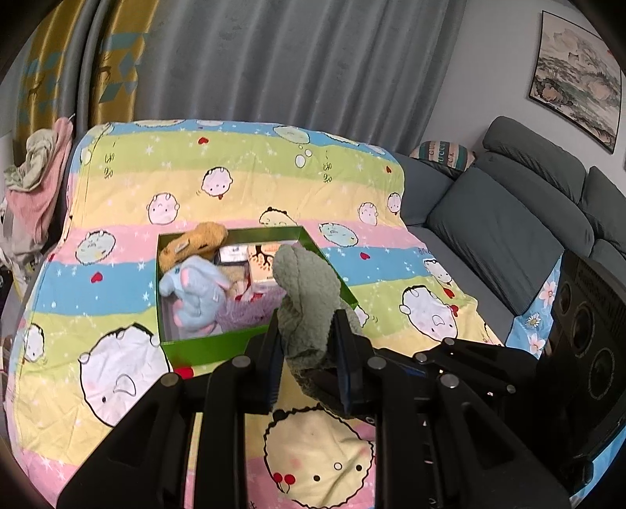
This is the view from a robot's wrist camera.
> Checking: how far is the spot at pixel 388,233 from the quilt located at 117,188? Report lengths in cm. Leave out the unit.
74
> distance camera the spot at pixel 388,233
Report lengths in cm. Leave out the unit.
71
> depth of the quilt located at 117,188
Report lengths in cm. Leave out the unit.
38
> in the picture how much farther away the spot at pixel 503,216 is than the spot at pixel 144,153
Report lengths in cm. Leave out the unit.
29
